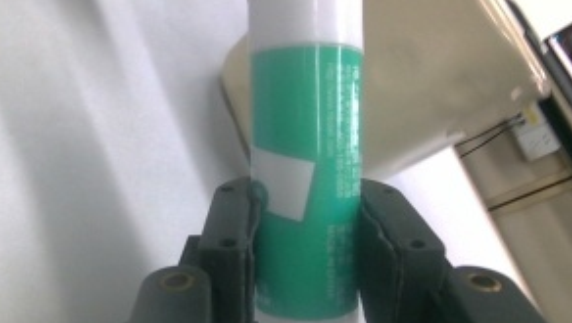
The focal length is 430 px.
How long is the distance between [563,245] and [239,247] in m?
1.540

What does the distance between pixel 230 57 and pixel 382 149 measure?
79mm

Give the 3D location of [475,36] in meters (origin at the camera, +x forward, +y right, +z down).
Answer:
(0.130, 0.056, -0.037)

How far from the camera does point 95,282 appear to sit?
0.376 feet

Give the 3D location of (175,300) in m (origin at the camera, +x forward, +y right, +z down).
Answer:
(0.062, -0.017, 0.021)

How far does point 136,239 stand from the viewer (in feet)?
0.428

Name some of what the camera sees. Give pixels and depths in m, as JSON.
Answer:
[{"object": "beige cup", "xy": [431, 71], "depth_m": 0.137}]

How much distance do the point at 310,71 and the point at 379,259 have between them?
0.039 m

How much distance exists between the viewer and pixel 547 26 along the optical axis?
245.6 cm

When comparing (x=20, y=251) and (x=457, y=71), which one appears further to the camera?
(x=457, y=71)

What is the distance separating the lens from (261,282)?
93 mm

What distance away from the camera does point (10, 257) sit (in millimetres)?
102

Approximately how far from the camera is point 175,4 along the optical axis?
0.206m

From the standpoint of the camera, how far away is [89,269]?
0.115 metres

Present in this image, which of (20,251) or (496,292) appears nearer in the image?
(496,292)

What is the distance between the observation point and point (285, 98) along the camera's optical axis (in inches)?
3.47

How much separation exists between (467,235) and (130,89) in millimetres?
303

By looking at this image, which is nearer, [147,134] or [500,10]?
[500,10]
